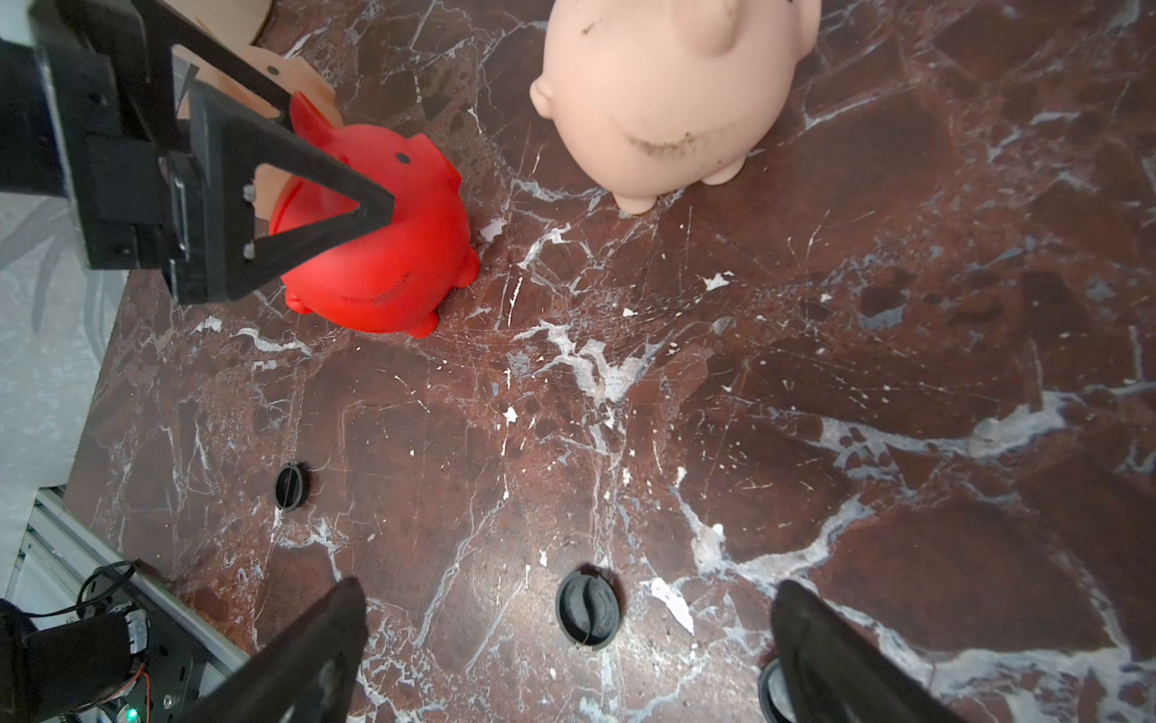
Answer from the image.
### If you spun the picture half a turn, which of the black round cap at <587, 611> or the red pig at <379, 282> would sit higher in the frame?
The black round cap.

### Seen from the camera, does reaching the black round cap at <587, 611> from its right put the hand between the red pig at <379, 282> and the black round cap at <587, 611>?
No.

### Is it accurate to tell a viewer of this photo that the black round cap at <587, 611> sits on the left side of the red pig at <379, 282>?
No.

